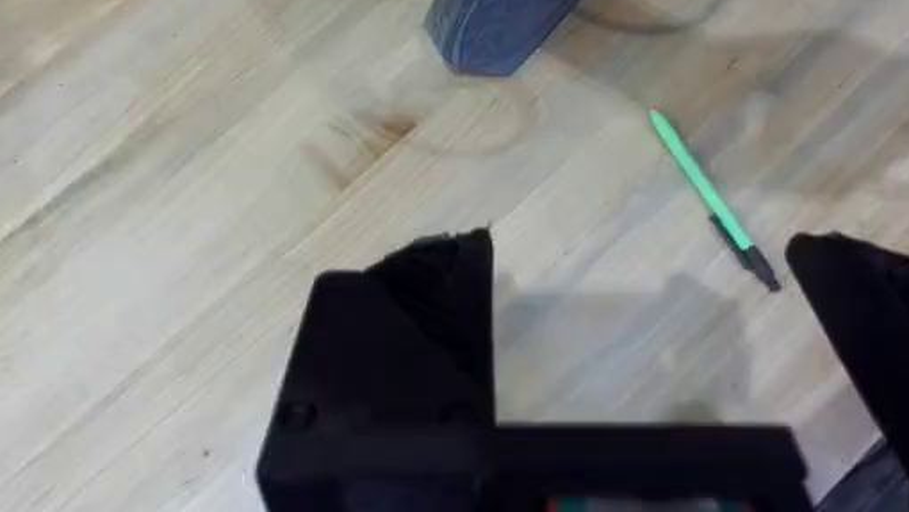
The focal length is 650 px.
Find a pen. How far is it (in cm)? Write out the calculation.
Location: (710, 200)
Edges: (650, 111), (772, 289)
Size in pixels = √((772 − 650)² + (289 − 111)²) = 216 px
Physical size ≈ 14.4 cm
Depth = focal length × physical size ÷ size in pixels = 650 × 14.4 ÷ 216 = 43.3 cm
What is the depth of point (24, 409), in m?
0.434
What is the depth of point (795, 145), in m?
0.452
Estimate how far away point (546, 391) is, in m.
0.425
